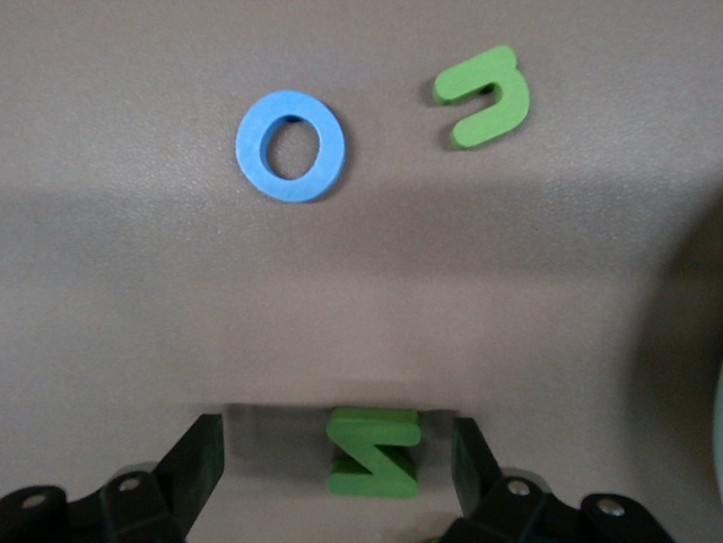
Which way, and how far, should the hand shift sideways to be centered on the green zigzag letter at (373, 436) in cm? Format: JSON Count right as positive.
Answer: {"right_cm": 1.3}
From what the wrist cam shows, up or down to be dead-on the green zigzag letter at (373, 436)? Format: JSON
Answer: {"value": "up"}
